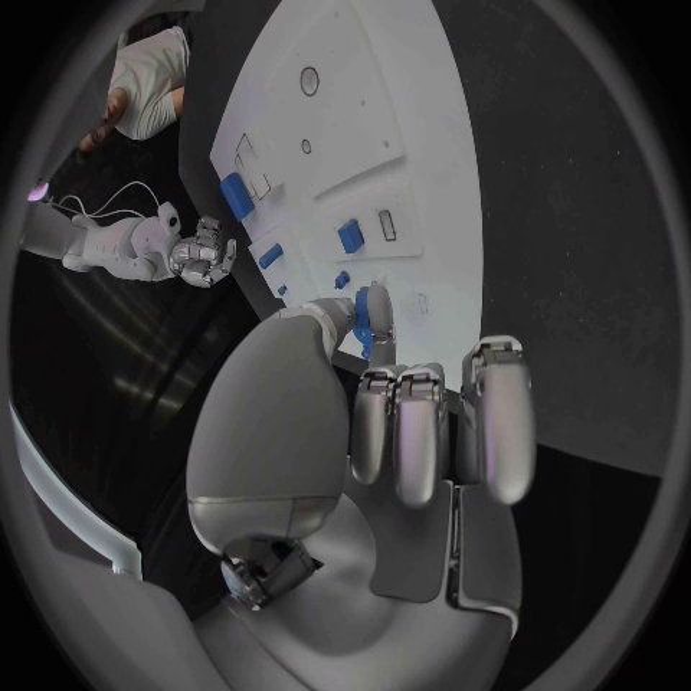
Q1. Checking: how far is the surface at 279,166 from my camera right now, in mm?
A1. 183

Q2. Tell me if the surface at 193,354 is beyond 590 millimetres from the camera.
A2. yes

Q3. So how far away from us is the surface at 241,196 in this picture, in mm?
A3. 235

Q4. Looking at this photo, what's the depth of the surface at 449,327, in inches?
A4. 7.4

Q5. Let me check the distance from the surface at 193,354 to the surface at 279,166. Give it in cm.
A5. 115.0

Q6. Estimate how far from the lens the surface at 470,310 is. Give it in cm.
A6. 16.1

